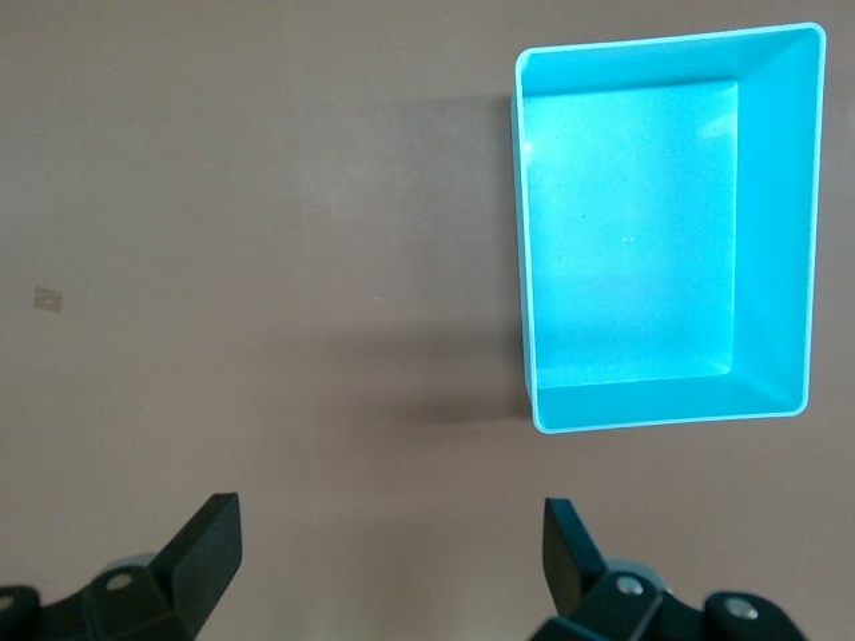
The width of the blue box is 25 cm.
